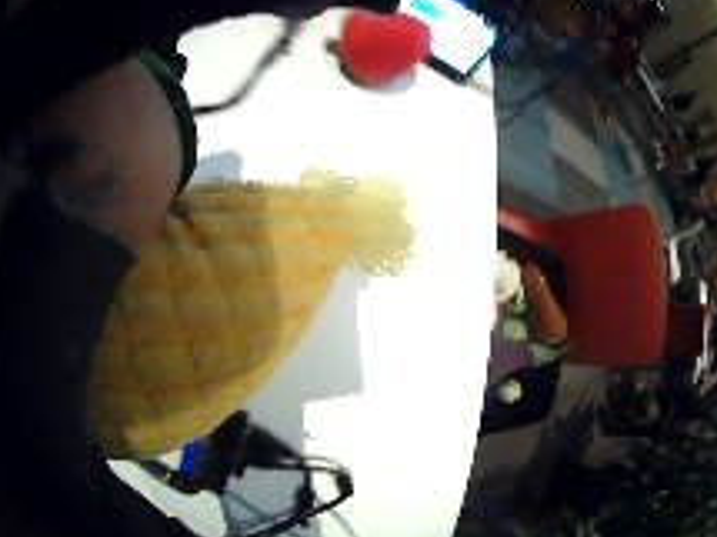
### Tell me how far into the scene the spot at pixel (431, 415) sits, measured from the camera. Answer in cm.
22 cm.

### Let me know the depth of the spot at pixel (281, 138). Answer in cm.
19 cm.

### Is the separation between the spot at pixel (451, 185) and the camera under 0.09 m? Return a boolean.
False

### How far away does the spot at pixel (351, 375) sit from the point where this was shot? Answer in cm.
20 cm.

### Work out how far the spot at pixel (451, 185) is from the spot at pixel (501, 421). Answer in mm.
562 mm.

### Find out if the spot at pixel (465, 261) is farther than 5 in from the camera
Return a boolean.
True

